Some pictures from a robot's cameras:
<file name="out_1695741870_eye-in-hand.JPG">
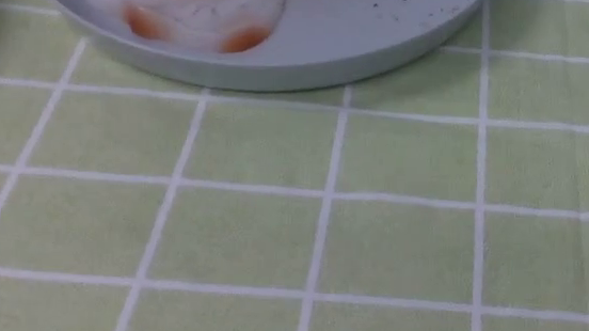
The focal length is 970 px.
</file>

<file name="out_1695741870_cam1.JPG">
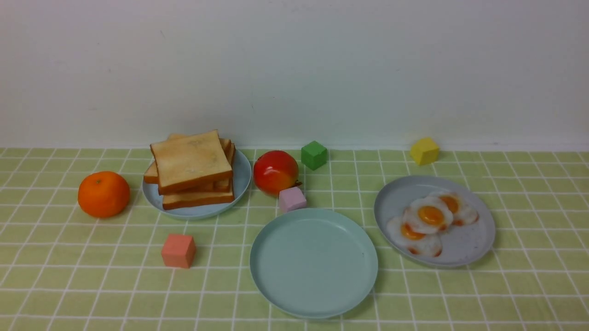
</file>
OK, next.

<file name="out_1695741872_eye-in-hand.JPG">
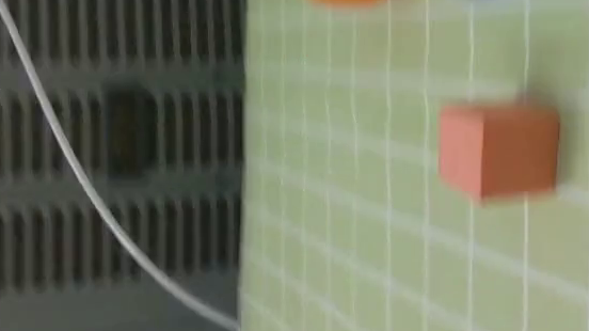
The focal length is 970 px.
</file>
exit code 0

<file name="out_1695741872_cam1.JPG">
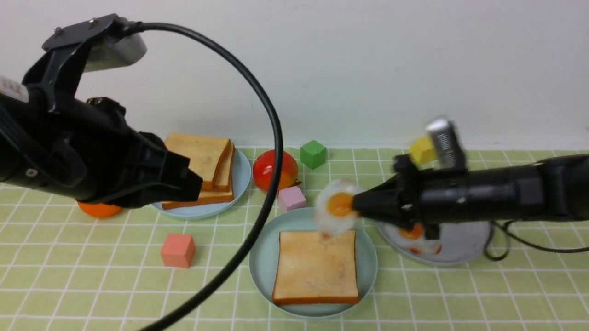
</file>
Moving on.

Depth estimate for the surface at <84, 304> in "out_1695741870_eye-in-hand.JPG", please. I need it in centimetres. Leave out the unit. 28.1
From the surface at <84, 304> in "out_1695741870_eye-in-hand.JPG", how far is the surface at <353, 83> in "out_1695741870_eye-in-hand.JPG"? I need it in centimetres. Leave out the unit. 12.0
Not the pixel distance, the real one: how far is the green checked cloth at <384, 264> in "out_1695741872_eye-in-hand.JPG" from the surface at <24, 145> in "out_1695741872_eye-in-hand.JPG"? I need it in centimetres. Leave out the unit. 50.0
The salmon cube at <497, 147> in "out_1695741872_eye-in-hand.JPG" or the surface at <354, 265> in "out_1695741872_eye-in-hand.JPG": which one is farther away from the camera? surface at <354, 265> in "out_1695741872_eye-in-hand.JPG"
